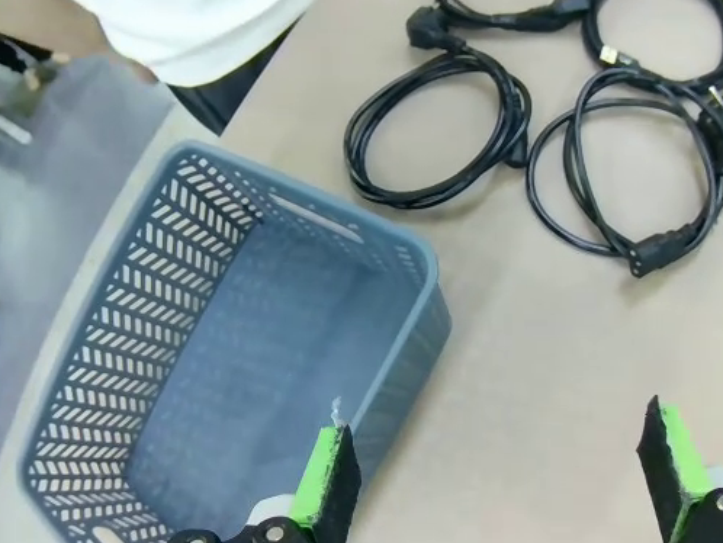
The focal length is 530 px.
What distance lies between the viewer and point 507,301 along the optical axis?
1.247 ft

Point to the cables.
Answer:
[519,151]

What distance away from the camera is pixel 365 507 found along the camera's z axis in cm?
36.6

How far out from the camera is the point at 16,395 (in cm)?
167.2

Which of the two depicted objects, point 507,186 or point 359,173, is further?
point 359,173

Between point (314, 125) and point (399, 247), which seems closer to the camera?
point (399, 247)

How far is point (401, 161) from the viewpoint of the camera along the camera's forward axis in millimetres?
440

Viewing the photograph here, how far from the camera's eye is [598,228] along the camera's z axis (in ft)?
1.221

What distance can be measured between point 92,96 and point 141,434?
6.810 feet

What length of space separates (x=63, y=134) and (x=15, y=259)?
1.917 ft

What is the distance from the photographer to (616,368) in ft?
1.119

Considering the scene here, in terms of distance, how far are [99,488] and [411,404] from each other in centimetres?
28.0

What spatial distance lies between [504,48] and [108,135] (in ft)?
6.142

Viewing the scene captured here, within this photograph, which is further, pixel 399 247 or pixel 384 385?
pixel 399 247

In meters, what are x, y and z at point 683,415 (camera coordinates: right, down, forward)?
(0.228, 0.102, 0.316)

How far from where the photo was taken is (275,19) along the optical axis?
53.2 cm

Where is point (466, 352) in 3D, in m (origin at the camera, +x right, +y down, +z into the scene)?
(0.077, 0.059, 0.378)

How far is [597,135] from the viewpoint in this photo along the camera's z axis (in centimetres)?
39.4
